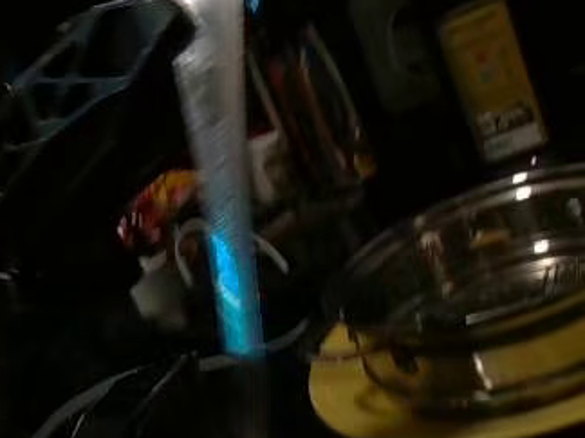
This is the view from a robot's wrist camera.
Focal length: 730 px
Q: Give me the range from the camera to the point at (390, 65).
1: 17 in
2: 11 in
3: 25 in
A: 3
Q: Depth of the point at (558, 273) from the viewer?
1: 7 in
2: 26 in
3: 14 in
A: 3
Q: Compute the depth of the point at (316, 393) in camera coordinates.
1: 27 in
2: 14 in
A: 2
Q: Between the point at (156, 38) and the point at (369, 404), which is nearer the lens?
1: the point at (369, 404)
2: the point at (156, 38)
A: 2
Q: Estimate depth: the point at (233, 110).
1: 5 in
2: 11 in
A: 1
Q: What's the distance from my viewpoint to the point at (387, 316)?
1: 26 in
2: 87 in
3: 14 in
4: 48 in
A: 3
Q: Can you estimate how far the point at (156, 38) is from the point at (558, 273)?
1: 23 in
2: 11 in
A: 2
